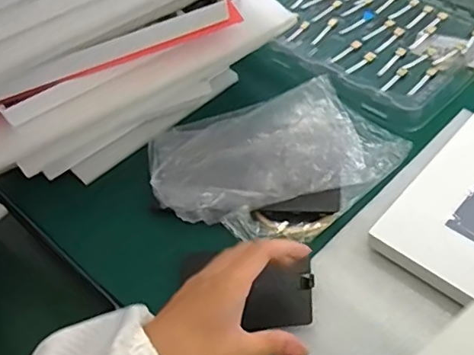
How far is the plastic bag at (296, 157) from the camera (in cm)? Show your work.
Endpoints: (160, 207), (382, 129)
Real size ≈ 24.4 cm
Size in pixels = √((382 - 160)² + (207 - 129)²) = 235 px
Focal length ≈ 530 px
Depth = focal length · real size / size in pixels = 530 · 24.4 / 235 = 55.0 cm
